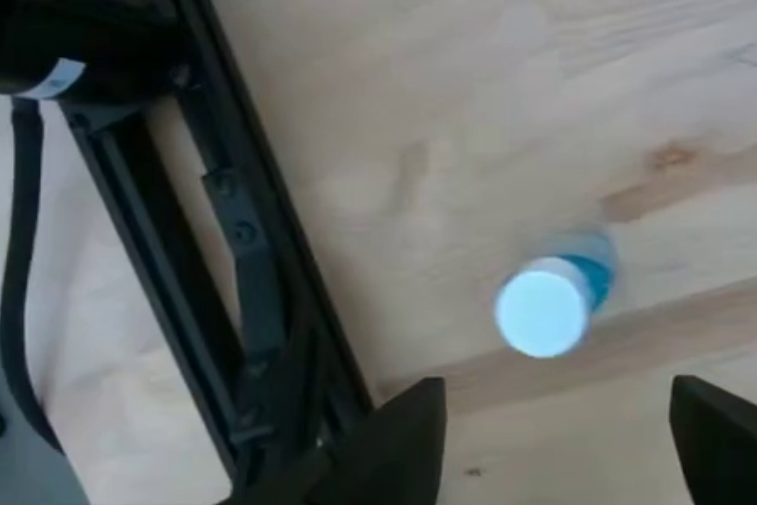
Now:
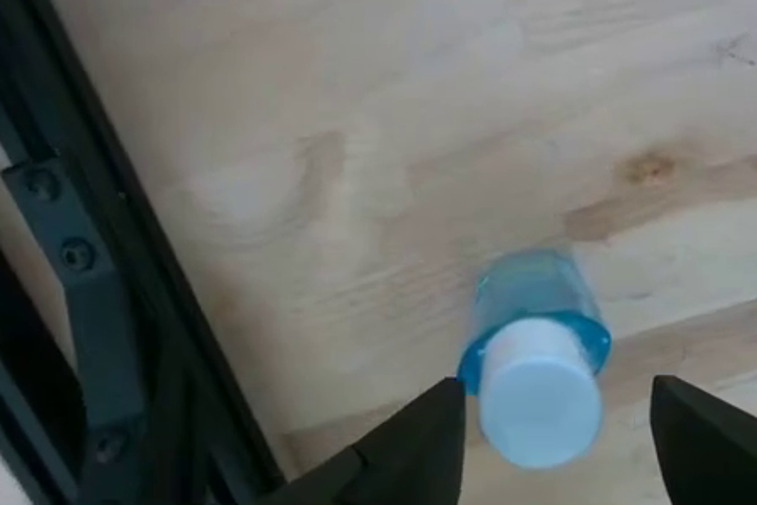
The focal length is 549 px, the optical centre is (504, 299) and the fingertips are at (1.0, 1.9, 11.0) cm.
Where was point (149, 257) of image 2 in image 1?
[290, 241]
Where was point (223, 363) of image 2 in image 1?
[337, 324]
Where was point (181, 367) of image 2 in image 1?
[308, 326]
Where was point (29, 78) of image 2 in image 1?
[222, 112]
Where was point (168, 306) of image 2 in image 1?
[301, 274]
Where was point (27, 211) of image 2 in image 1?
[215, 204]
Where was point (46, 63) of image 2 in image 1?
[232, 101]
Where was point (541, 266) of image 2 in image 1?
[578, 239]
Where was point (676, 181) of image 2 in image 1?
[696, 168]
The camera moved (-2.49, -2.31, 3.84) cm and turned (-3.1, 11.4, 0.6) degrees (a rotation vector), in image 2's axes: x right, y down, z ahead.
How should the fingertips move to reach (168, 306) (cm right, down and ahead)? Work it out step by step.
Match in image 1: (301, 274)
Lens distortion: small
With the camera's turn undone = (301, 274) rotated by (3.1, -11.4, -0.6) degrees = (163, 243)
Parallax in y = 243 − 306 = -63 px
Pixels from centre = 243 − 299 = -56 px
Depth = (focal length × move down − pixels from centre × move ahead) ÷ parallax = (549 × (-2.31) − (-56) × 3.84) ÷ (-63) = (-1268.19 − (-215.04)) ÷ (-63) = -1053.15 ÷ (-63) = 16.7 cm
Right of the camera = (x − centre x) × depth ÷ focal length = (168 − 504) × 16.7 ÷ 549 = -10.2 cm
Down from the camera = (y − centre y) × depth ÷ focal length = (306 − 299) × 16.7 ÷ 549 = 0.2 cm
From the fingertips = (right, down, depth) − fingertips = (-10.2, 0.2, 16.7) − (1.0, 1.9, 11.0) = (-11.2, -1.7, 5.7) cm
Is that point where the fingertips would close? no
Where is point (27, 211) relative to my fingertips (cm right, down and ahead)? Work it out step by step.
Match in image 1: (215, 204)
Lens distortion: small
With the camera's turn undone = (215, 204) rotated by (3.1, -11.4, -0.6) degrees = (51, 161)
Parallax in y = 161 − 211 = -50 px
Pixels from centre = 161 − 299 = -138 px
Depth = (focal length × move down − pixels from centre × move ahead) ÷ parallax = (549 × (-2.31) − (-138) × 3.84) ÷ (-50) = (-1268.19 − (-529.92)) ÷ (-50) = -738.27 ÷ (-50) = 14.8 cm
Right of the camera = (x − centre x) × depth ÷ focal length = (27 − 504) × 14.8 ÷ 549 = -12.9 cm
Down from the camera = (y − centre y) × depth ÷ focal length = (211 − 299) × 14.8 ÷ 549 = -2.4 cm
From the fingertips = (right, down, depth) − fingertips = (-12.9, -2.4, 14.8) − (1.0, 1.9, 11.0) = (-13.9, -4.3, 3.8) cm
Is that point where the fingertips would close? no
